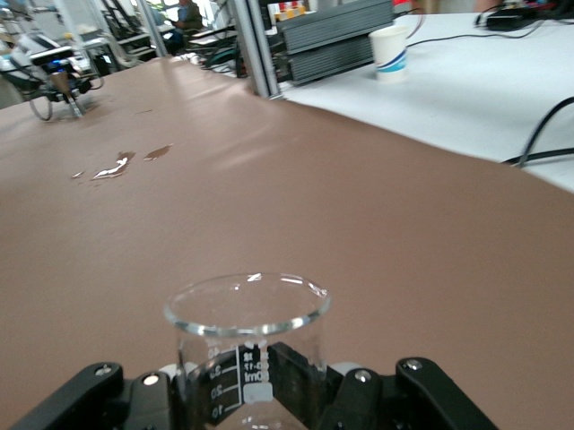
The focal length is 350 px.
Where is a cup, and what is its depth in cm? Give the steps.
Position in the image: (389, 39)
Edge pixels: (388, 27), (388, 82)
Size in the image = 82 - 27 = 55 px
Physical size ≈ 9.7 cm
Depth = focal length × physical size / size in the image = 350 × 9.7 / 55 = 61.7 cm
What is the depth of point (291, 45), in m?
0.724
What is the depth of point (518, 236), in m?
0.266
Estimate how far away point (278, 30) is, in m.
0.730
